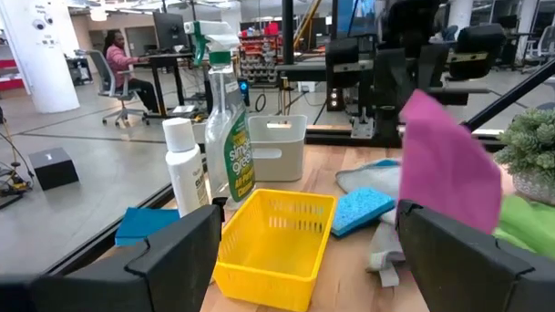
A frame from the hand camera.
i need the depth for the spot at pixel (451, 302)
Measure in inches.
3.0 in.
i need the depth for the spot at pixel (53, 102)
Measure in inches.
187.7 in.
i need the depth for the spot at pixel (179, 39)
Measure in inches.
151.7 in.
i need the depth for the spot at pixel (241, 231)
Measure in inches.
13.9 in.
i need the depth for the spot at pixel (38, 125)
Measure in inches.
167.9 in.
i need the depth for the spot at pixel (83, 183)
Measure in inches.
102.0 in.
